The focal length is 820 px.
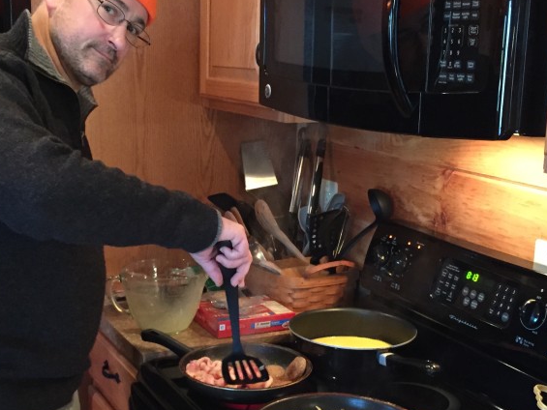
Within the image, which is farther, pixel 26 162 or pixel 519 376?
pixel 519 376

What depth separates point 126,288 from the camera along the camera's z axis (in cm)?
187

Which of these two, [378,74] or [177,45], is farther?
[177,45]

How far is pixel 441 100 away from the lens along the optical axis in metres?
1.26

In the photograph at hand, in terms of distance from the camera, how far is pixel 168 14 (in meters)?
2.16

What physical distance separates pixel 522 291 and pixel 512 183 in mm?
234

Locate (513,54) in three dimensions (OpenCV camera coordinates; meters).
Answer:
(0.34, -0.21, 1.17)

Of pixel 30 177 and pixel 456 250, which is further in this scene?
pixel 456 250

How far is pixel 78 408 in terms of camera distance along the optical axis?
5.39 ft

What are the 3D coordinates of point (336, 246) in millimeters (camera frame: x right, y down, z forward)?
(159, 104, 2071)

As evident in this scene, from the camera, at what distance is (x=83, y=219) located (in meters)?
1.19

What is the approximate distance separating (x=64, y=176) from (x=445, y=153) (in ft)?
3.00

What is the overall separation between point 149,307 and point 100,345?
0.82 feet

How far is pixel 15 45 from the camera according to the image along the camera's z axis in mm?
1426

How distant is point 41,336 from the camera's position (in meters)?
1.44

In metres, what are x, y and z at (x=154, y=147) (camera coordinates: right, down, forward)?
(-0.32, -0.15, 2.20)

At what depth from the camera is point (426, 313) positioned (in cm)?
171

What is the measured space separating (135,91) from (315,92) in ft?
2.42

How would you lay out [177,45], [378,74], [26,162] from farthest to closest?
[177,45] → [378,74] → [26,162]

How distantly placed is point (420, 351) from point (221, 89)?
83cm

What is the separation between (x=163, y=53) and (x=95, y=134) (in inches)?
11.1

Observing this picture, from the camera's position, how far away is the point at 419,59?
1274 mm

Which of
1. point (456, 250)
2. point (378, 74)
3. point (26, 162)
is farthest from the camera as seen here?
point (456, 250)
